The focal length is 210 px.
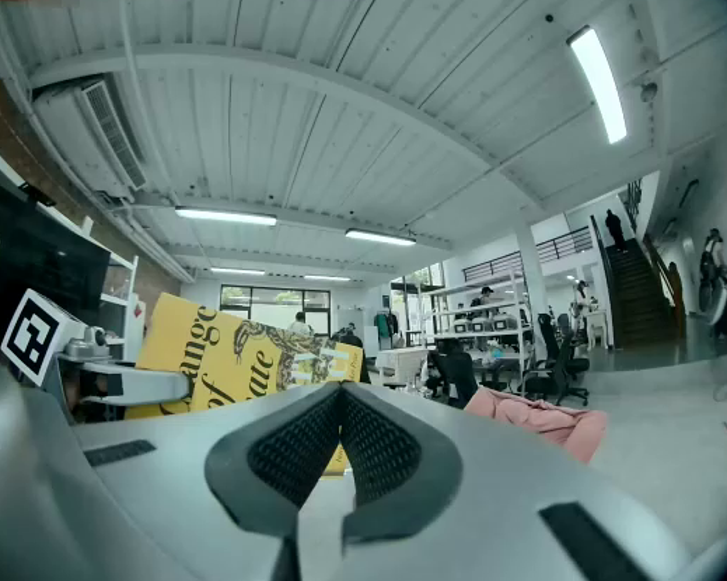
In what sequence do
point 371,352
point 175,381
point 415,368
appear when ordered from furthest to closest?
1. point 371,352
2. point 415,368
3. point 175,381

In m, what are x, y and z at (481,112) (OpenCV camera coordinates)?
(1.058, -1.506, 1.369)

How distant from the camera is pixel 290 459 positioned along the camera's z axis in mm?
66

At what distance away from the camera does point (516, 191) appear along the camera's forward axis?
221.8 cm

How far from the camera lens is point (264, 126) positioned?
139.4 centimetres

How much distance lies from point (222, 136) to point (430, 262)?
4.612 metres

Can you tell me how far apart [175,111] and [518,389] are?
4.257 meters

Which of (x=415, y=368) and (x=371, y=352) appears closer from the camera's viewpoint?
(x=415, y=368)

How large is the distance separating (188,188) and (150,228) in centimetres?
156.4

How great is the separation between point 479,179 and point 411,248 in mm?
2169

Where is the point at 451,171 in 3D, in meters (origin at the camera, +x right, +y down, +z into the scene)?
(1.045, -1.356, 2.162)

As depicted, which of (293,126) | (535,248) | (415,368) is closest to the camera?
(293,126)

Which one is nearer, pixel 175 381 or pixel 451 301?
pixel 175 381

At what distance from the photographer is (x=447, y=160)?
1981 millimetres

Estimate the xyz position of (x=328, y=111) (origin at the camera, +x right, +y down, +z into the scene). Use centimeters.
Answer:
(-25.6, -144.0, 135.3)

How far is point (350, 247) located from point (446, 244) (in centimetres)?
193.1

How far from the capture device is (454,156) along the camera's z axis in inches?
75.32

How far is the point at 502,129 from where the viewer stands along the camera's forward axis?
152.2 cm

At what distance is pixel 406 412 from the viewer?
0.078m

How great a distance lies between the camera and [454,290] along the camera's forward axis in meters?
3.717

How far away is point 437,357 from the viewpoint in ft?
6.845

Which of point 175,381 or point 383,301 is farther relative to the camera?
point 383,301

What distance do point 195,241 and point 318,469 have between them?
14.553 ft
